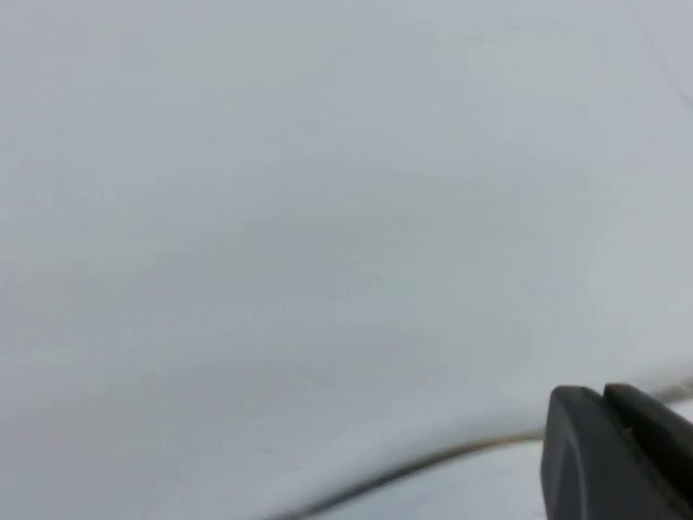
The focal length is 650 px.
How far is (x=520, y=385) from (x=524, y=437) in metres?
0.034

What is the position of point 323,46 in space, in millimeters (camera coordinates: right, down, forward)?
(-11, -128, 376)

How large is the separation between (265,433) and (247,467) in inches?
0.82

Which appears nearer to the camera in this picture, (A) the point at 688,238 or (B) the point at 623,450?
(B) the point at 623,450

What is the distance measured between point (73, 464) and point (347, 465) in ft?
0.496

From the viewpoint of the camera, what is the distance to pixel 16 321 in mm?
341

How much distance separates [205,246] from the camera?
35.9cm

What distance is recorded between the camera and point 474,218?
39.1 centimetres

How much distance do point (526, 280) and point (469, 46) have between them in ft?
0.476

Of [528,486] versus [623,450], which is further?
[528,486]

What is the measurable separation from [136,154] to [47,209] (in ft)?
0.177

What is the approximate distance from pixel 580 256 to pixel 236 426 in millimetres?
231

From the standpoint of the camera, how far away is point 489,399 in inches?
15.81

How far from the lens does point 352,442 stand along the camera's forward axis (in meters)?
0.385

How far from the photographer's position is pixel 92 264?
0.347m

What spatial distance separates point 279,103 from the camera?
0.368m

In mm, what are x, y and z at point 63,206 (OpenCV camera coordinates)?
(-146, -33, 345)

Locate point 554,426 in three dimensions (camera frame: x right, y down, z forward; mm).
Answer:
(35, 26, 108)

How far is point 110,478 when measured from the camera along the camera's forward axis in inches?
14.14

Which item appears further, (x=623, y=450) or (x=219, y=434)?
(x=219, y=434)

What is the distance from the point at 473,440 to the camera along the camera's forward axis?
1.321 feet
